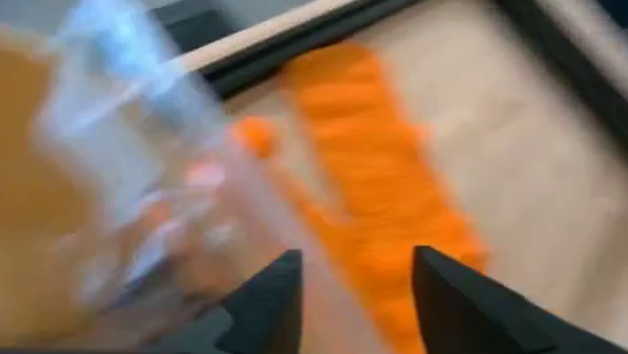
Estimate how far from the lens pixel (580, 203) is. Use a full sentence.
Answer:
Along the camera's viewing axis, pixel (580, 203) is 0.397 m out.
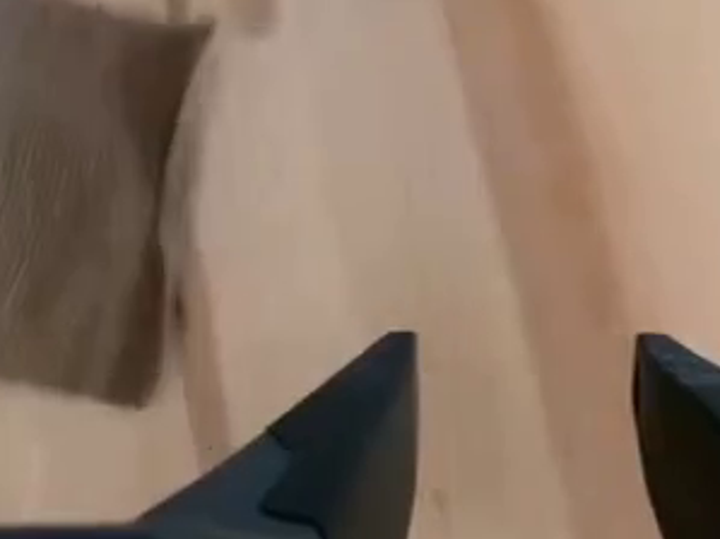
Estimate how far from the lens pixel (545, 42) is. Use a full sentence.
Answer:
Along the camera's viewing axis, pixel (545, 42) is 0.215 m out.
